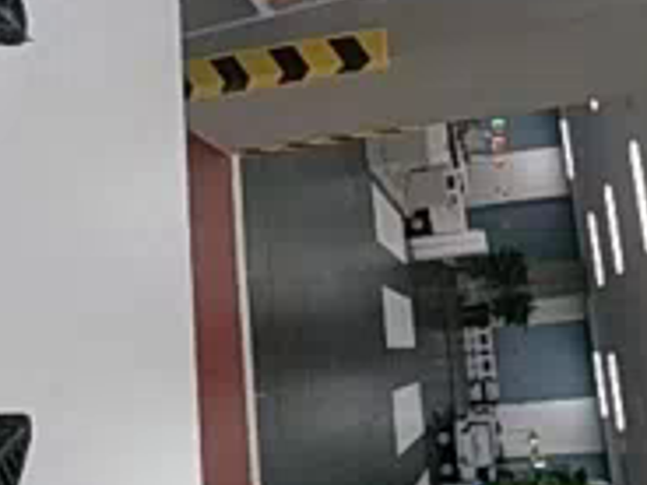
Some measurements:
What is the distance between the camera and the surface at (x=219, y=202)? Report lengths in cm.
307.4 centimetres.

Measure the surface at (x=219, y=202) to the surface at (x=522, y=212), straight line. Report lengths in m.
7.398 metres.

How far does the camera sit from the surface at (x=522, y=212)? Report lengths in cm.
984.1 centimetres.

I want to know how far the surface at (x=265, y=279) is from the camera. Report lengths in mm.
3560 millimetres.

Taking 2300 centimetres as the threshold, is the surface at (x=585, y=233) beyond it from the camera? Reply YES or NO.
NO.

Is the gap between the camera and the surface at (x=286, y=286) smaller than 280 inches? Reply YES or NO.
YES.

